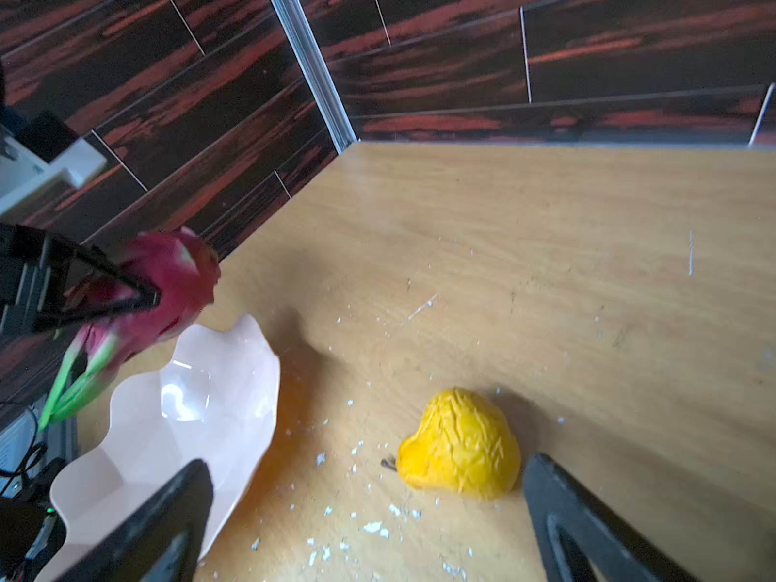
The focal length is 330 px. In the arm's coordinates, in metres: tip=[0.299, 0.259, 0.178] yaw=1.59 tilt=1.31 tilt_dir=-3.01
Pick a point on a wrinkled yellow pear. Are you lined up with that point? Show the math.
Wrinkled yellow pear: at (460, 455)
Spot straight below the gripper: (476, 580)
Gap right in the picture ≈ 0.012 m, after correcting for the viewing angle (in raw pixels, the point is left of the landing spot)
Gap up in the picture ≈ 0.046 m
Picture right, in the arm's axes = (cos(yaw), sin(yaw)) = (cos(1.59), sin(1.59)) = (-0.019, 1.000)
Picture up, in the arm's axes = (-sin(yaw), cos(yaw)) = (-1.000, -0.019)
Move = gap right × picture right + gap up × picture up = 0.012 × (-0.019, 1.000) + 0.046 × (-1.000, -0.019) = (-0.046, 0.011) m
Target = tip + move = (0.299, 0.259) + (-0.046, 0.011) = (0.253, 0.270) m
Distance to move = √((-0.046)² + 0.011²) = 0.047 m
Lined up (within 0.02 m)? 0.047 ≥ 0.02, so no
